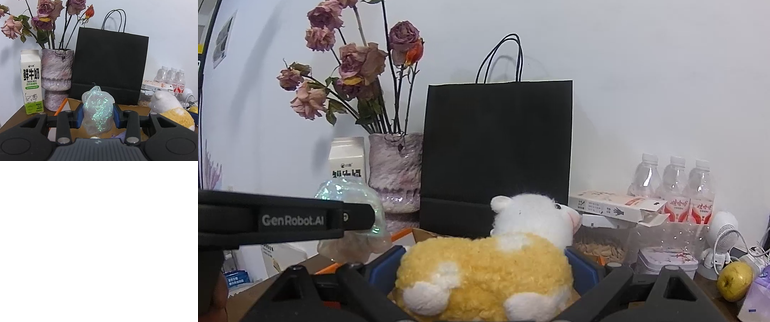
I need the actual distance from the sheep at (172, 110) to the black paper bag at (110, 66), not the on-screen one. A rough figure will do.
275 millimetres
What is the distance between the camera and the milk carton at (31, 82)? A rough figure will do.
361 millimetres
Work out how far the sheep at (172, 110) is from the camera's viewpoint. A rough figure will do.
163 millimetres
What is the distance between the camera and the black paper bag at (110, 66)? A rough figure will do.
406 millimetres
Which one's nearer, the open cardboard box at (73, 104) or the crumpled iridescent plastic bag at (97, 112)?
the crumpled iridescent plastic bag
